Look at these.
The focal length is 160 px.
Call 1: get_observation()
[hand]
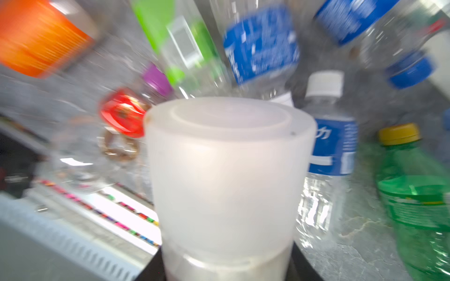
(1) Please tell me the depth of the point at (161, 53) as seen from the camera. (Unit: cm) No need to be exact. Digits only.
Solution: 14
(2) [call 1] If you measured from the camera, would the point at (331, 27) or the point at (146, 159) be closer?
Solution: point at (331, 27)
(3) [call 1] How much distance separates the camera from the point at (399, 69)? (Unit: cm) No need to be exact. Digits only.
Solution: 15
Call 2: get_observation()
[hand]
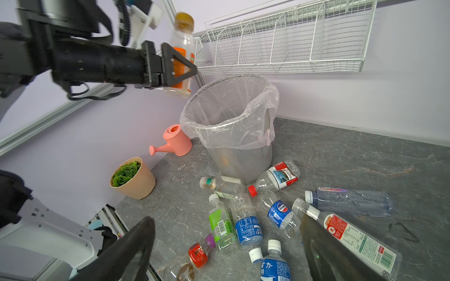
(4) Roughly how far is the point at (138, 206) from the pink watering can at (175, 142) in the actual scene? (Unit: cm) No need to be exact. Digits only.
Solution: 29
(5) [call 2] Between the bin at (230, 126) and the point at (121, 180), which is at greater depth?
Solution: point at (121, 180)
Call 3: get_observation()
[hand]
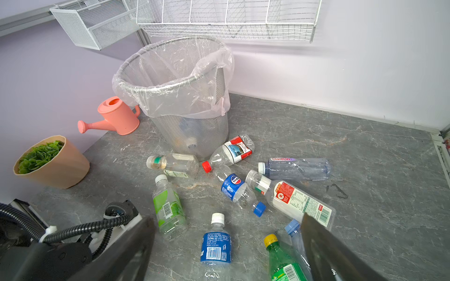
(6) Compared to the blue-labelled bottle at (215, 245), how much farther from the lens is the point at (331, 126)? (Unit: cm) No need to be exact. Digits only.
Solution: 23
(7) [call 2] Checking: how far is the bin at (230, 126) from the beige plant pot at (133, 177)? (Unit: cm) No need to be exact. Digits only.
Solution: 46
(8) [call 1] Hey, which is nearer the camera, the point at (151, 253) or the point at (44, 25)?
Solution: point at (44, 25)
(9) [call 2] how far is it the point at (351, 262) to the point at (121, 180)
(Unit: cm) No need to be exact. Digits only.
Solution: 73
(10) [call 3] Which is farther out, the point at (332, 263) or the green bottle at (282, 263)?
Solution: green bottle at (282, 263)
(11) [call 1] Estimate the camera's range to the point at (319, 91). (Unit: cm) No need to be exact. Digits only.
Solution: 15
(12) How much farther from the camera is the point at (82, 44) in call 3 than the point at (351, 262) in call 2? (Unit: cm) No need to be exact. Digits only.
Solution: 47
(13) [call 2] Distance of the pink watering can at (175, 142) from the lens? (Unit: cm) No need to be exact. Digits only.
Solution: 73
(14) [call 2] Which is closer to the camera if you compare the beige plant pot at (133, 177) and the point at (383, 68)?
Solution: point at (383, 68)
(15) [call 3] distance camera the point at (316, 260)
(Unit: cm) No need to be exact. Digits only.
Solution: 8
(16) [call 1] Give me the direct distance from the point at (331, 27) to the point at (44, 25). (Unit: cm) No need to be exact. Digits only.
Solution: 27
